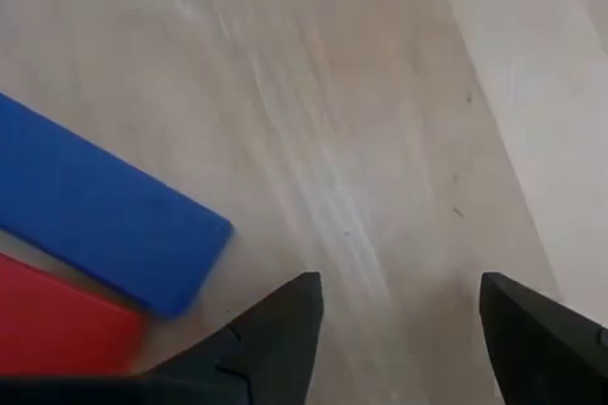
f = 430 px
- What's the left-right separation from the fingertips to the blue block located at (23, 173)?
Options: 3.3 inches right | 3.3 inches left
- 3.3 inches left
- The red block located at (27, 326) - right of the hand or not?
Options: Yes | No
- No
